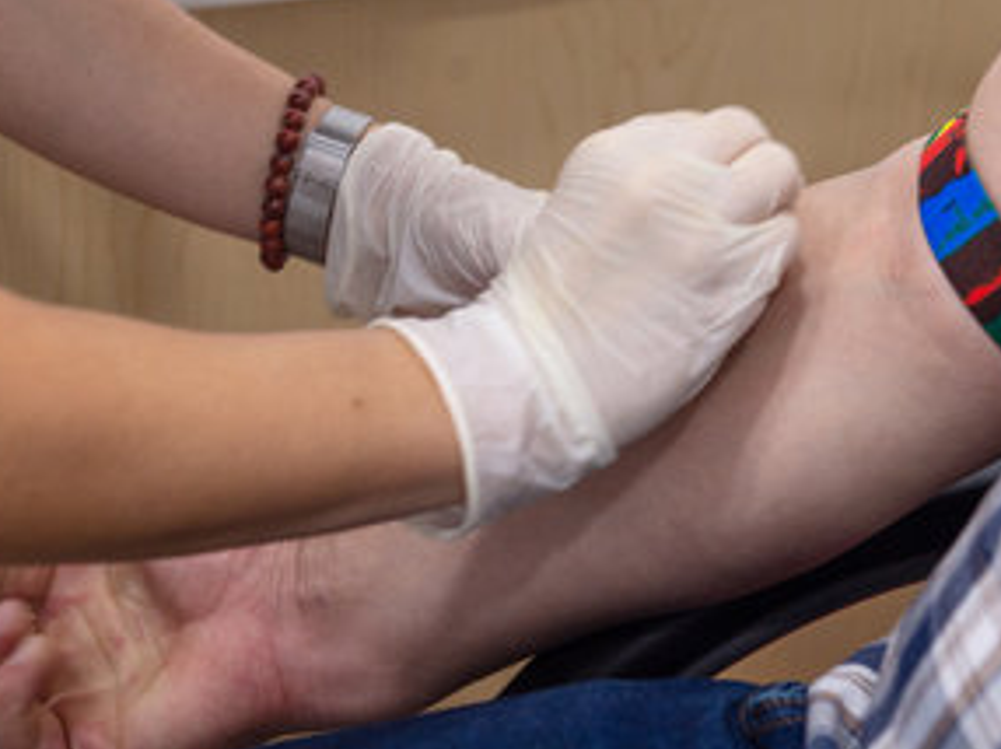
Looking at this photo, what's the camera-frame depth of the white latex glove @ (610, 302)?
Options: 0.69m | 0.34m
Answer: 0.69m
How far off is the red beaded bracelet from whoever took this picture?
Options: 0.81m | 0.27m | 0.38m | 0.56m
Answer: 0.81m
